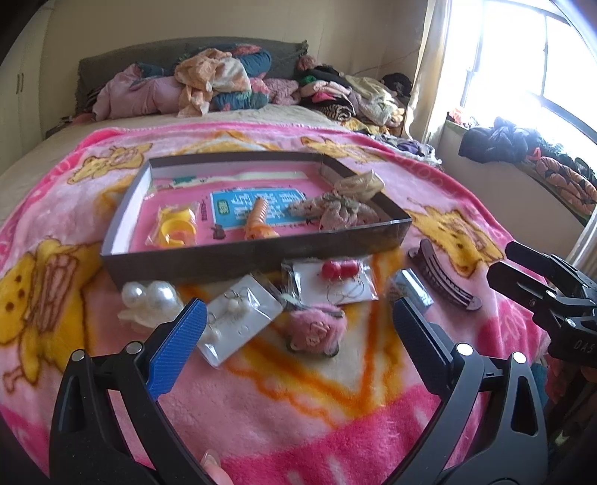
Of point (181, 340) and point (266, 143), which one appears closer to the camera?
point (181, 340)

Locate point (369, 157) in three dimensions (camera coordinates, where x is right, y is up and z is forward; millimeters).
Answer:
(190, 209, 561)

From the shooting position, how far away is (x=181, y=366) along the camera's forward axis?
0.245ft

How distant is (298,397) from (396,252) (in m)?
0.19

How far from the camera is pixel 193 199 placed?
26.5 cm

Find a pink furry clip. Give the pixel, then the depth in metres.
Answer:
(317, 328), 0.134 metres

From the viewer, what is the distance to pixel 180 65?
0.86 metres

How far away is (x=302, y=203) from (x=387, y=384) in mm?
210

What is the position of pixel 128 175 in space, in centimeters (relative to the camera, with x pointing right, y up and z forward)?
(-29.5, 10.8, 30.9)

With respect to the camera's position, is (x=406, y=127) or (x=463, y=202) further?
(x=406, y=127)

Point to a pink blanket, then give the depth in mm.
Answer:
(299,410), 113 mm

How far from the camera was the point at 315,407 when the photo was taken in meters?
0.12

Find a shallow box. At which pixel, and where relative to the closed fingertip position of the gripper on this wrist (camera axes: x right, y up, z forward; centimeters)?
(258, 257), offset (-3.1, 1.9, 4.6)

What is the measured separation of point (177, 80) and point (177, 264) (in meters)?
1.23

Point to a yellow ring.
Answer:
(175, 228)

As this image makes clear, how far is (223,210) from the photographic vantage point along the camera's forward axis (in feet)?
0.83

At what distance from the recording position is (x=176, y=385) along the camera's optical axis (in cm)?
10.7

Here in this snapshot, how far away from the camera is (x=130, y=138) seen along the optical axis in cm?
45.6

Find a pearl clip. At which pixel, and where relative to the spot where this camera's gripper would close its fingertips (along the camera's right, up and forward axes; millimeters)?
(149, 299), offset (-94, -4, -10)

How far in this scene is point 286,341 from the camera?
0.15 m

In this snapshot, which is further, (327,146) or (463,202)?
(327,146)

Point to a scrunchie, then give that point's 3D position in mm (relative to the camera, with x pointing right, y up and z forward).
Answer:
(336, 213), at (40, 25, 237)

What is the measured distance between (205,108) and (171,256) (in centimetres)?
105.2
